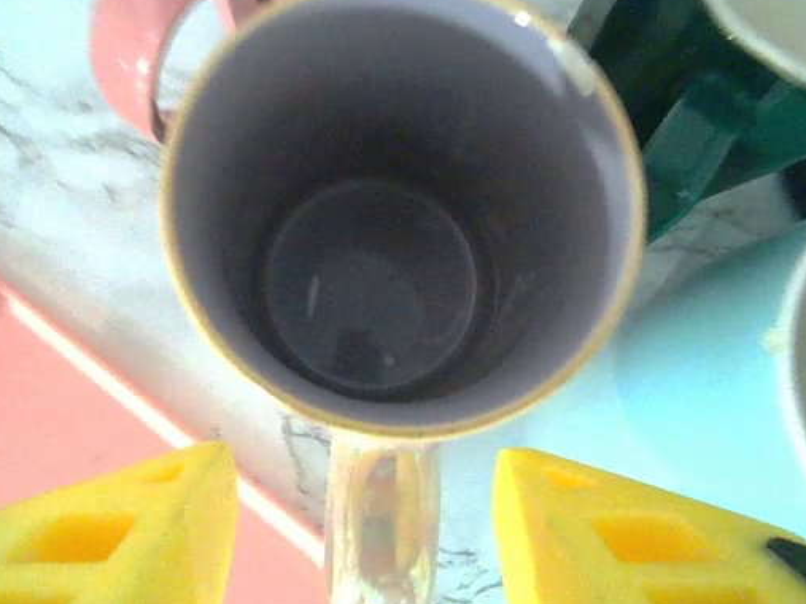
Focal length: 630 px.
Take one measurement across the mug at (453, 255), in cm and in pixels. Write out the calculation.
Physical size ~ 7.8 cm
Opposite edges: (233, 363), (640, 165)
Size in pixels = sqrt((640 - 233)**2 + (363 - 165)**2) = 453 px
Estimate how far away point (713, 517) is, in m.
0.068
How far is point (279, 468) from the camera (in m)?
0.206
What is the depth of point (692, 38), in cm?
13.2
